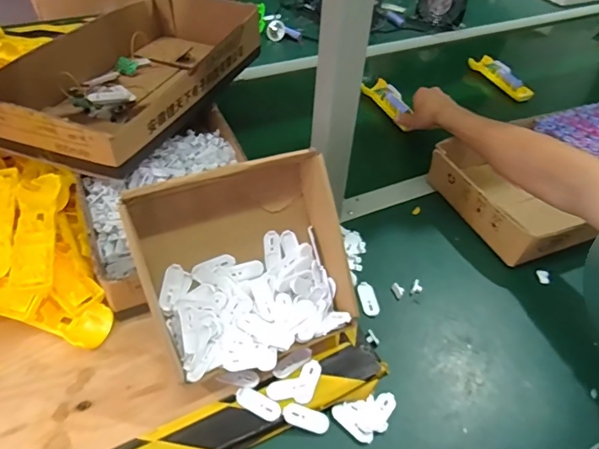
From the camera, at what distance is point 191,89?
2.224 feet

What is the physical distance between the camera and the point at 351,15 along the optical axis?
49.6cm

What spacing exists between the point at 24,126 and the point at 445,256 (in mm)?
581

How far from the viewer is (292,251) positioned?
55.9 centimetres

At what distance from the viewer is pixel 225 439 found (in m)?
0.472

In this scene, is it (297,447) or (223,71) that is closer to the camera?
(297,447)

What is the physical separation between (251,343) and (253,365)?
0.083 ft

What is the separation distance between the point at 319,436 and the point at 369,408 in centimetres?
6.2

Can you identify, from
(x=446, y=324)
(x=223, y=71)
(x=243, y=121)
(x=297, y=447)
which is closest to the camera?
(x=297, y=447)

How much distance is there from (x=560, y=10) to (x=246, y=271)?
1.417 m

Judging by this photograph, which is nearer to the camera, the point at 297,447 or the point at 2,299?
the point at 297,447

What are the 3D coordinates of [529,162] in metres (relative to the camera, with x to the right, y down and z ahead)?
(0.321, -0.087, 0.662)

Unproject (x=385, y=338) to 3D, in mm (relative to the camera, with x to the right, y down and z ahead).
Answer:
(106, 139, 579)

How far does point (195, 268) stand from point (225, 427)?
168 mm

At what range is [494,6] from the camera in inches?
60.49

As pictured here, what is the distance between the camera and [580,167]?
1.980ft

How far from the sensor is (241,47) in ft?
2.580

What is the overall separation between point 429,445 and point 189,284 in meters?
0.309

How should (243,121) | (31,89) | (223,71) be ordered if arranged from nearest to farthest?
1. (31,89)
2. (223,71)
3. (243,121)

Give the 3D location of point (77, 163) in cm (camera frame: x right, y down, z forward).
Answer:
(-28.7, -7.9, 61.2)

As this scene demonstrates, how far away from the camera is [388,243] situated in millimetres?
689

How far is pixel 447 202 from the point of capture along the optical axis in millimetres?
741

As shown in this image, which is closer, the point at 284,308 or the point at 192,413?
the point at 192,413
